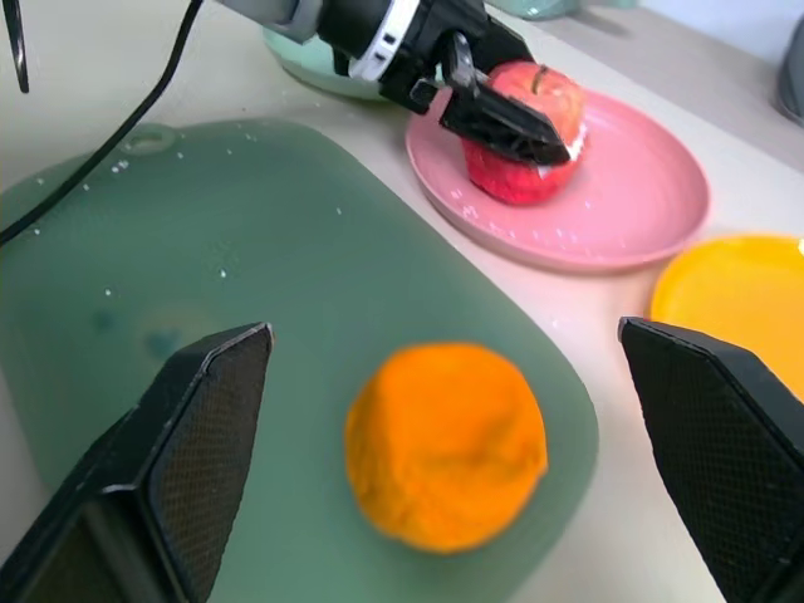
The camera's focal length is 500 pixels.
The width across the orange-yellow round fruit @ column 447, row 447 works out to 6.6 centimeters.
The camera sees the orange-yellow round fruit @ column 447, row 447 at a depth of 14.9 centimeters.
